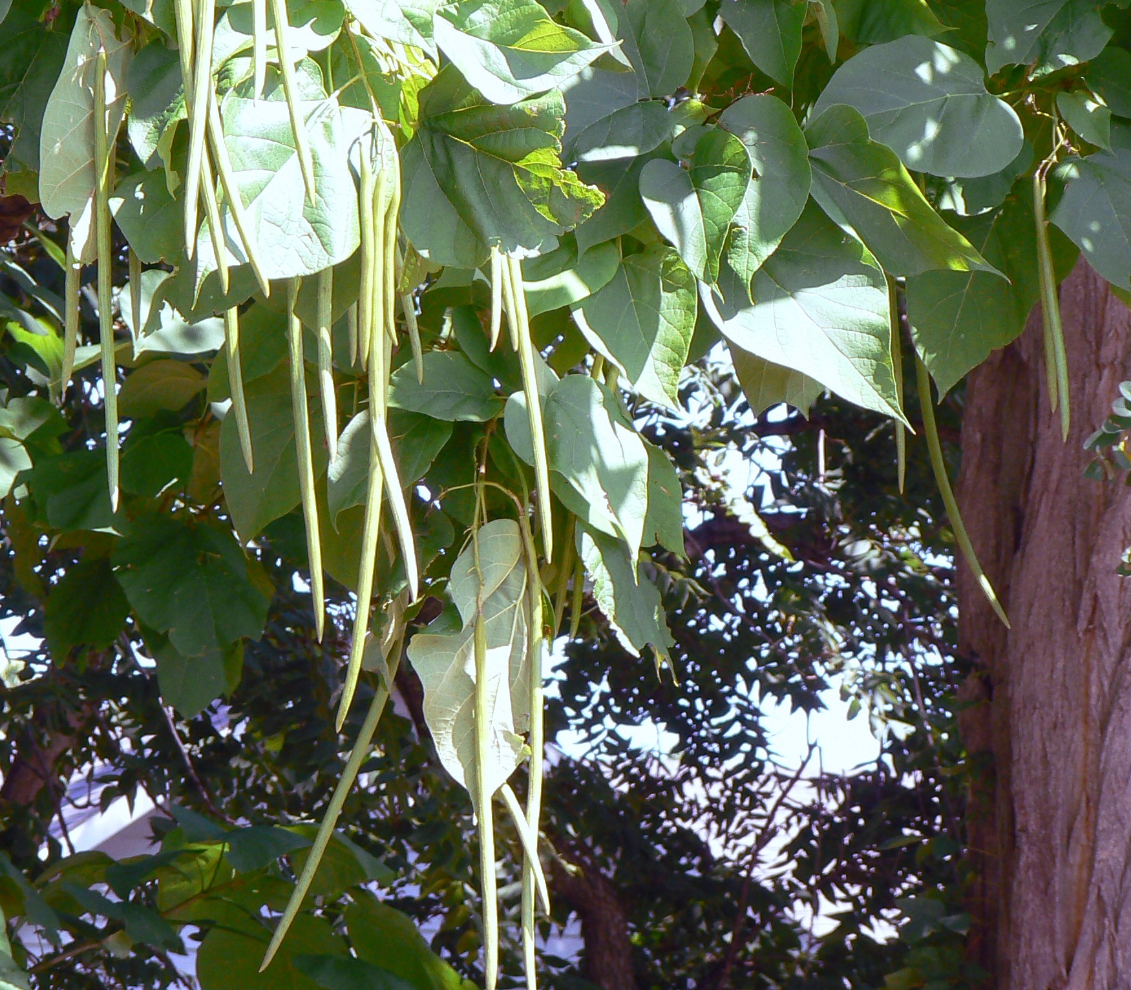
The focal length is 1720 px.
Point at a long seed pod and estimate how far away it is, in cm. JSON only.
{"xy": [104, 258], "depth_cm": 118.3}
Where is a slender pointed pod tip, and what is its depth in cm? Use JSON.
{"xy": [304, 452], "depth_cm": 114.7}
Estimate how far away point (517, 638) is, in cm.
134.9
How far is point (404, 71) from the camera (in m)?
1.289
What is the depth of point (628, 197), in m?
1.389
